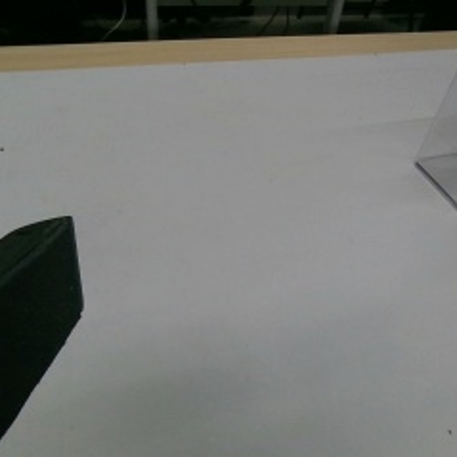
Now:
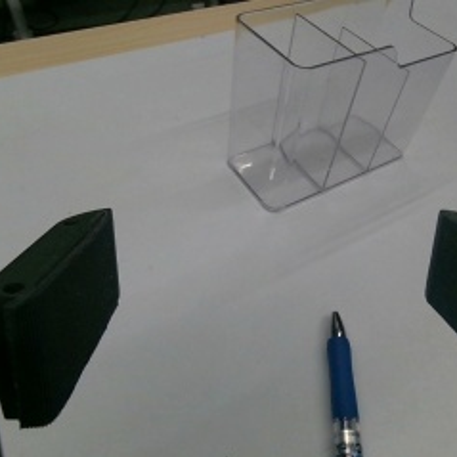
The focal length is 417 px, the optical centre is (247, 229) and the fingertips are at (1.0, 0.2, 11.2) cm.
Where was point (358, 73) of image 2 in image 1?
out of view
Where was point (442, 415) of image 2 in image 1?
out of view
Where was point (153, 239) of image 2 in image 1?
[348, 219]
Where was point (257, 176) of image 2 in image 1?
[448, 180]
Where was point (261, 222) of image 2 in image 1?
[453, 221]
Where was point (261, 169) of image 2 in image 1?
[451, 174]
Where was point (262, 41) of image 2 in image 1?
out of view
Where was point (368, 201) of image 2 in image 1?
out of view
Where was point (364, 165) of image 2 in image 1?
out of view
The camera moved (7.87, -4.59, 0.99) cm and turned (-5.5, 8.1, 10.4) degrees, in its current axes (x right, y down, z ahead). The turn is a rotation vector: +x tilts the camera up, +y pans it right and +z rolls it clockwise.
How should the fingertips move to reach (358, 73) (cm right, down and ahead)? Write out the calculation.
In image 1: out of view, so can't triangulate
Depth ≈ 21.3 cm
Right of the camera = (x - centre x) · depth / focal length = (358 - 247) · 21.3 / 417 = 5.7 cm
Down from the camera = (y - centre y) · depth / focal length = (73 - 229) · 21.3 / 417 = -8.0 cm
Offset = (right, down, depth) - fingertips = (5.7, -8.0, 21.3) - (1.0, 0.2, 11.2) = (4.7, -8.2, 10.1) cm
Between the fingers? no
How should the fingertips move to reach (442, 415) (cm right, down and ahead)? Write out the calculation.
In image 1: out of view, so can't triangulate
Depth ≈ 19.6 cm
Right of the camera = (x - centre x) · depth / focal length = (442 - 247) · 19.6 / 417 = 9.2 cm
Down from the camera = (y - centre y) · depth / focal length = (415 - 229) · 19.6 / 417 = 8.7 cm
Offset = (right, down, depth) - fingertips = (9.2, 8.7, 19.6) - (1.0, 0.2, 11.2) = (8.2, 8.5, 8.4) cm
Between the fingers? no
